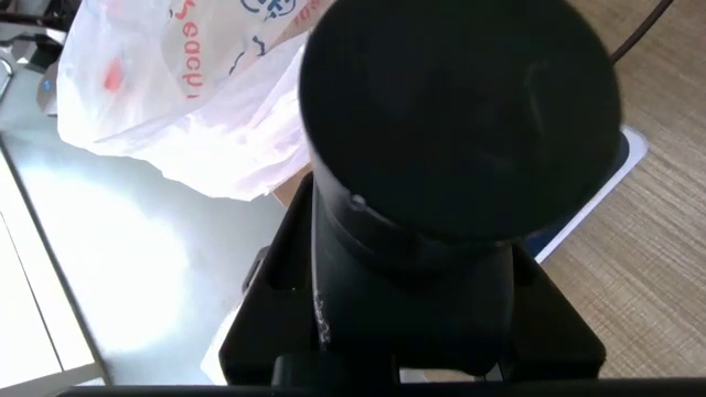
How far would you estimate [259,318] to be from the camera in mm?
77

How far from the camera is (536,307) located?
82mm

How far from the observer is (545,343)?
7.4cm

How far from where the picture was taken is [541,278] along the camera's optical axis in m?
0.087

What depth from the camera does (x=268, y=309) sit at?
7.9cm

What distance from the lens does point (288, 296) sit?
0.080 m

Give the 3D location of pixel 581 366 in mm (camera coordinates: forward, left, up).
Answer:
(70, -45, -33)

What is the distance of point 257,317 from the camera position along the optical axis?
7.8cm

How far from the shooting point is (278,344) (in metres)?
0.072

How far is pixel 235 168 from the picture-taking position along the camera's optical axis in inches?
10.22
